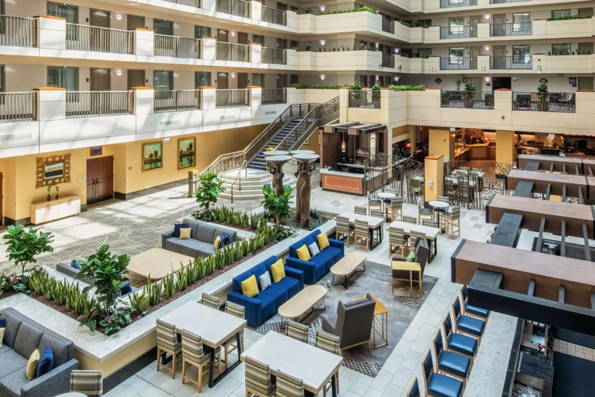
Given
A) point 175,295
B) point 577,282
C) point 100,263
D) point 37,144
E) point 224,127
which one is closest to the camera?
point 577,282

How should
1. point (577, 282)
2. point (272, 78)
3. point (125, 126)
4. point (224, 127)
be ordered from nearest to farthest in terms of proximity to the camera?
point (577, 282) → point (125, 126) → point (224, 127) → point (272, 78)

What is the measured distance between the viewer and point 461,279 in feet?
17.6

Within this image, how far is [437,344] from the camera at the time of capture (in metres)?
8.53

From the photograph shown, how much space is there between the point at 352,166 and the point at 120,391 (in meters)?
18.4

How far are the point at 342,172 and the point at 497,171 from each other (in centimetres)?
907

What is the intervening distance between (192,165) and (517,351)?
2115cm

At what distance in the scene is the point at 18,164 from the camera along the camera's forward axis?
694 inches

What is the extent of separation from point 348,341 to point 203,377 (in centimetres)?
289

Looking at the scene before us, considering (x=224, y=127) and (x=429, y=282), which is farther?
(x=224, y=127)

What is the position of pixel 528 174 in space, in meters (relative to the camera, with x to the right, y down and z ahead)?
(4.73, -0.49, 9.03)

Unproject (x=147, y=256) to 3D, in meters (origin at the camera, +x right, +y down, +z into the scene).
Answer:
(-4.27, 1.66, 13.13)

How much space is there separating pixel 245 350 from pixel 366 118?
19054 millimetres

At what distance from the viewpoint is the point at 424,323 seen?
34.4 feet

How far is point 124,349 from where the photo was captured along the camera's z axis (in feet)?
28.2

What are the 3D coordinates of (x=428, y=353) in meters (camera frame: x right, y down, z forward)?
(2.21, 2.60, 7.51)

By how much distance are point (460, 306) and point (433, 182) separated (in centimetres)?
1040

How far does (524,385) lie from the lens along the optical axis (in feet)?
23.4

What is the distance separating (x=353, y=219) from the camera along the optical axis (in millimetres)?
15522

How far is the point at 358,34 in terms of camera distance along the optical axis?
93.4 ft

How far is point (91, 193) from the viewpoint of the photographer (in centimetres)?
2165

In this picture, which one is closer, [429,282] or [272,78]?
[429,282]

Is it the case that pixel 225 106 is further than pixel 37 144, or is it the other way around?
pixel 225 106
